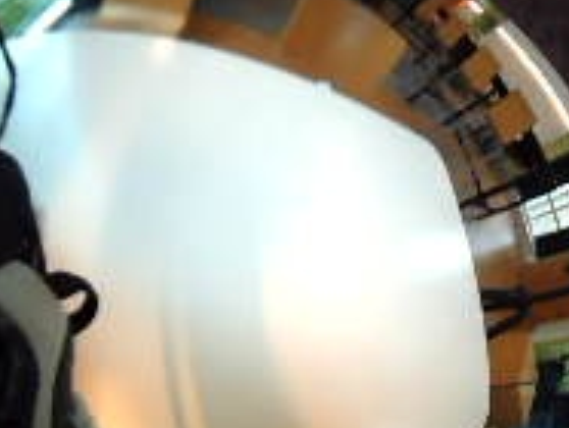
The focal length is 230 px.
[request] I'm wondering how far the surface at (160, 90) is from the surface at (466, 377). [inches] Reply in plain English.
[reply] The straight-line distance between the surface at (466, 377) and the surface at (160, 90) is 26.6 inches.
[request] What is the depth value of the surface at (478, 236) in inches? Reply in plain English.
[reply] Relative to the camera, the surface at (478, 236) sits at a depth of 64.7 inches.
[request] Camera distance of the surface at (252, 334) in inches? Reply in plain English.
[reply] The range from the camera to the surface at (252, 334) is 7.9 inches.
